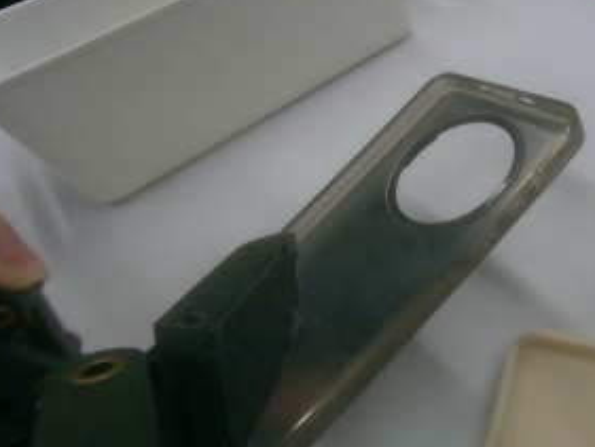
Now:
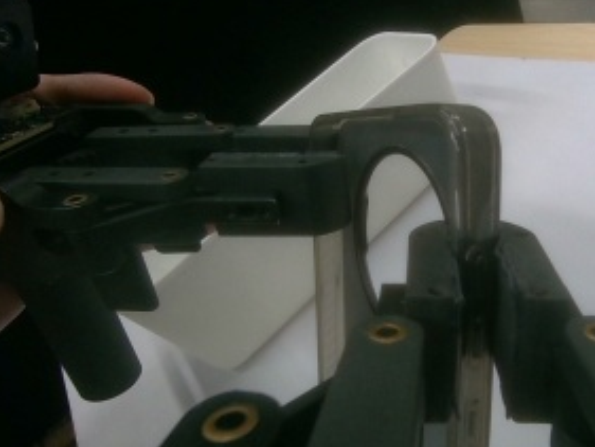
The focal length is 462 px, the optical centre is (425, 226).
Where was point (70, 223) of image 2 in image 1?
moved
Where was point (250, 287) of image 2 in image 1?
[141, 113]
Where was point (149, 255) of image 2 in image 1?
[16, 56]
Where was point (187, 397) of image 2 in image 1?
[48, 224]
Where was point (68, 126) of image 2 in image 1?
out of view
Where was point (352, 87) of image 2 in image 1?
out of view
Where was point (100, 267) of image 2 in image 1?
moved
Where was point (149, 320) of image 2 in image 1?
[5, 118]
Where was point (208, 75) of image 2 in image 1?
out of view
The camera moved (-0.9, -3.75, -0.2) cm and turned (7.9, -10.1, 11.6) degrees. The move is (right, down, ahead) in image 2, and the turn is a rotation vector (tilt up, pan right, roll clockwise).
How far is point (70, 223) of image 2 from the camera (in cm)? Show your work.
Match in image 1: it moved, so can't triangulate
Depth by eye ≈ 11.5 cm
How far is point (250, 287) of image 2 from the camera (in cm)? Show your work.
Match in image 1: (141, 113)
Lens distortion: small
Corrected for the turn = (141, 113) rotated by (-7.9, 10.1, -11.6) degrees = (237, 230)
Disparity in y = 230 − 287 = -57 px
Pixels from centre = 230 − 226 = 4 px
Depth = (focal length × move down − pixels from centre × move ahead) ÷ disparity = (462 × (-3.75) − 4 × (-0.2)) ÷ (-57) = (-1732.5 − (-0.8)) ÷ (-57) = -1731.7 ÷ (-57) = 30.4 cm
